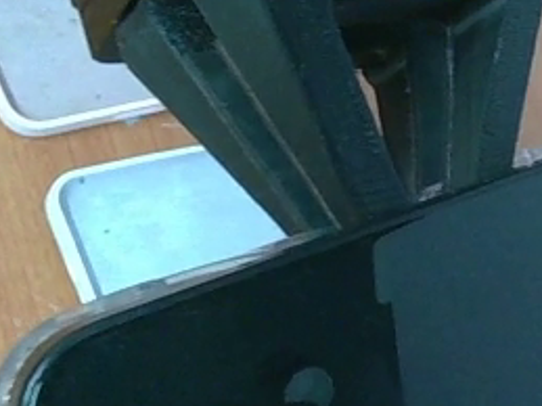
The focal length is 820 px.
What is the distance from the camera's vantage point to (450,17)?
5.85 inches

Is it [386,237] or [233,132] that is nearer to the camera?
[386,237]

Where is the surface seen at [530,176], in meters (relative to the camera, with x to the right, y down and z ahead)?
(0.044, -0.005, 0.134)

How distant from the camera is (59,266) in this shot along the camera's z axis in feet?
1.145

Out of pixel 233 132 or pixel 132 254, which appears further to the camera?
pixel 132 254

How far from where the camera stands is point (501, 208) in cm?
13.0

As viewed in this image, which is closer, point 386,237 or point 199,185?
point 386,237

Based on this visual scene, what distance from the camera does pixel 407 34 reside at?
15.6cm

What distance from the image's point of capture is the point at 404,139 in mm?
163

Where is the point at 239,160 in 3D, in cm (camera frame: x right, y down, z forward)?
(-0.5, -0.7, 14.9)

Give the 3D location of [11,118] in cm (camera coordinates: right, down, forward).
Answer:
(-10.2, -3.3, 35.7)

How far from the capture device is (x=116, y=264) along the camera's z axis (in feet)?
1.169

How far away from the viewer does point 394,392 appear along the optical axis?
0.117 metres

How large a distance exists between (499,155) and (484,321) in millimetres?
32

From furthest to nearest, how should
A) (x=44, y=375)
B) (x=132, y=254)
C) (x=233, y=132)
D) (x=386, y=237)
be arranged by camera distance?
1. (x=132, y=254)
2. (x=233, y=132)
3. (x=386, y=237)
4. (x=44, y=375)

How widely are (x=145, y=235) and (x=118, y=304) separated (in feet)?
0.865

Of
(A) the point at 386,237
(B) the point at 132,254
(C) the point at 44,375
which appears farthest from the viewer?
(B) the point at 132,254

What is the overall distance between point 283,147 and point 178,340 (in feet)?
0.135

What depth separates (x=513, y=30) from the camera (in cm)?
14.0

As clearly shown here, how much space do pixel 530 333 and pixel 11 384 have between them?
0.256 feet

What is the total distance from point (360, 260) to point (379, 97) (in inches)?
2.47

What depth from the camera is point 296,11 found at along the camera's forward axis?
120 millimetres
